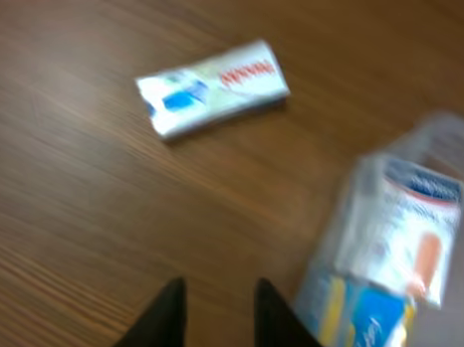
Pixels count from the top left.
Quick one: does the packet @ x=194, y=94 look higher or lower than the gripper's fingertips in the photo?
Higher.

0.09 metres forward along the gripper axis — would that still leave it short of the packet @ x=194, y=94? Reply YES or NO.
YES.

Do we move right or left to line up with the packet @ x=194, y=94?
left

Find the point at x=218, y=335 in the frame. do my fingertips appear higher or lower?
Higher.

